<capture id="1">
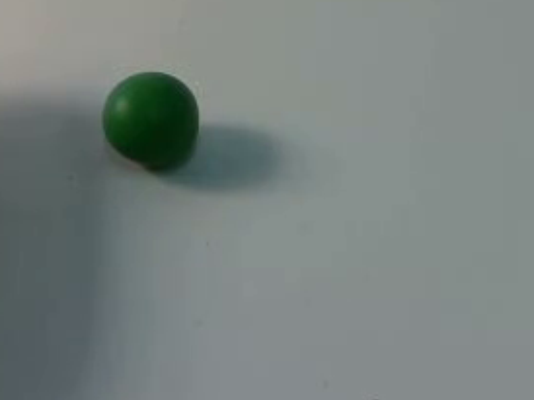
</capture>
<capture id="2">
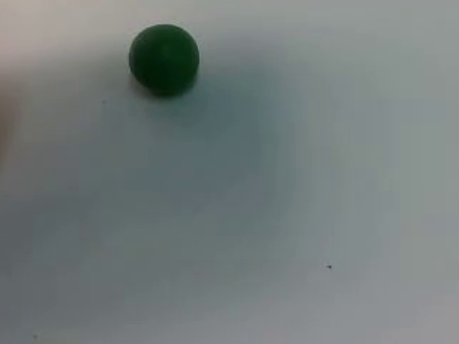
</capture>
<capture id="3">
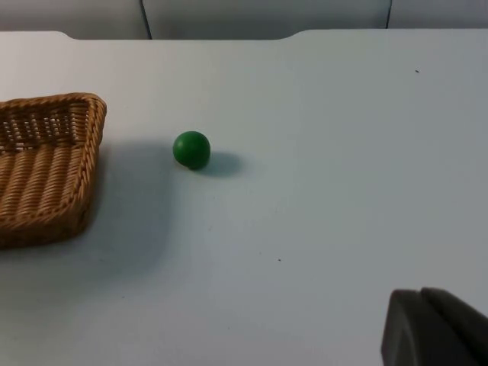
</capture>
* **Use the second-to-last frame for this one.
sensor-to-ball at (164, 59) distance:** 21.0 inches.
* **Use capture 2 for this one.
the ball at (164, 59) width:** 1.7 inches.
